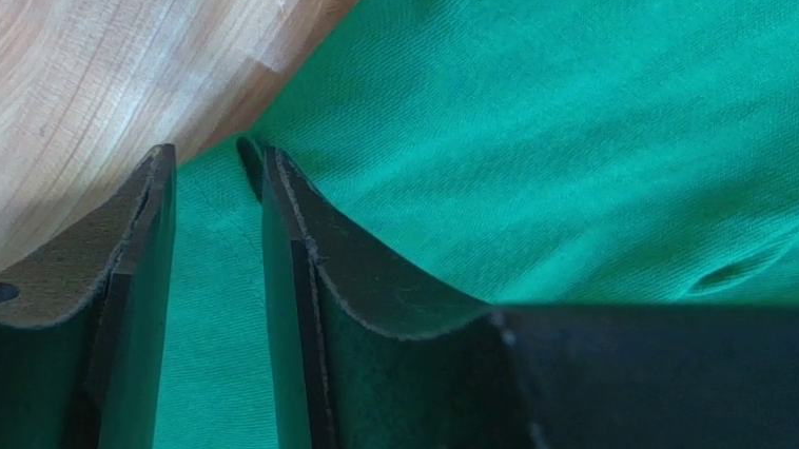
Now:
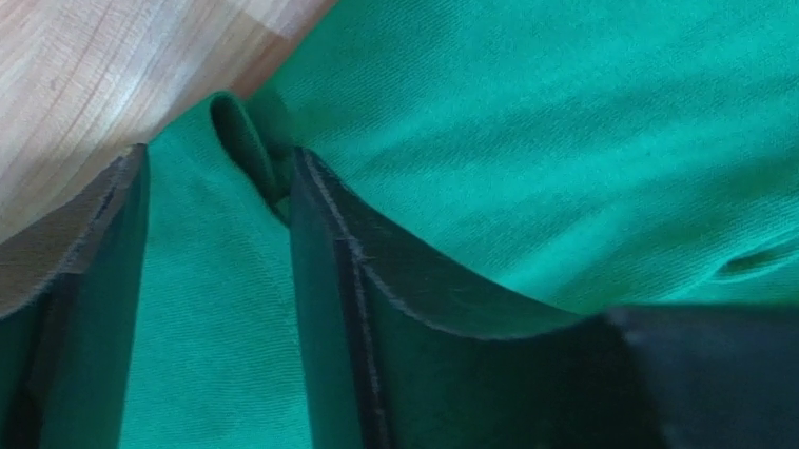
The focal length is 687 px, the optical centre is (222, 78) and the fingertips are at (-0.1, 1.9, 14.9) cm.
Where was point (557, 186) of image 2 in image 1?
[535, 214]
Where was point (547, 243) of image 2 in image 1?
[530, 270]
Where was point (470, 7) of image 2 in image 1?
[444, 56]
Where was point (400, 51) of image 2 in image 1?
[378, 98]
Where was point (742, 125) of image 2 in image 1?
[706, 150]
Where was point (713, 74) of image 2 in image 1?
[676, 103]
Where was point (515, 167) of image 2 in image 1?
[495, 199]
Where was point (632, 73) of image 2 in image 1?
[602, 106]
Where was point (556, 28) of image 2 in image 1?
[527, 70]
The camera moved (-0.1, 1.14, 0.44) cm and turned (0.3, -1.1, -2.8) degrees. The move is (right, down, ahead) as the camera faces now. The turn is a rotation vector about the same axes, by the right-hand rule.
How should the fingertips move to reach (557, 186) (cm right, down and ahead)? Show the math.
Same point in image 1: (535, 214)
Lens distortion: small
Without the rotation = (535, 214) rotated by (-0.3, 1.1, 2.8) degrees = (544, 235)
Shift in y = 235 - 186 = 49 px
Pixels from centre = 235 - 78 = 157 px
Depth = (focal length * move down - pixels from centre * move ahead) / shift = (687 * 1.14 - 157 * 0.44) / 49 = (783.18 - 69.08) / 49 = 714.1 / 49 = 14.6 cm
Right of the camera = (x - centre x) * depth / focal length = (557 - 222) * 14.6 / 687 = 7.1 cm
Down from the camera = (y - centre y) * depth / focal length = (186 - 78) * 14.6 / 687 = 2.3 cm
Offset = (right, down, depth) - fingertips = (7.1, 2.3, 14.6) - (-0.1, 1.9, 14.9) = (7.2, 0.4, -0.3) cm
Between the fingers? no
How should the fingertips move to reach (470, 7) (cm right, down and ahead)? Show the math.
Same point in image 1: (444, 56)
Lens distortion: small
Without the rotation = (444, 56) rotated by (-0.3, 1.1, 2.8) degrees = (459, 71)
Shift in y = 71 - 7 = 64 px
Pixels from centre = 71 - 78 = -7 px
Depth = (focal length * move down - pixels from centre * move ahead) / shift = (687 * 1.14 - (-7) * 0.44) / 64 = (783.18 - (-3.08)) / 64 = 786.26 / 64 = 12.3 cm
Right of the camera = (x - centre x) * depth / focal length = (470 - 222) * 12.3 / 687 = 4.4 cm
Down from the camera = (y - centre y) * depth / focal length = (7 - 78) * 12.3 / 687 = -1.3 cm
Offset = (right, down, depth) - fingertips = (4.4, -1.3, 12.3) - (-0.1, 1.9, 14.9) = (4.5, -3.2, -2.6) cm
Between the fingers? no
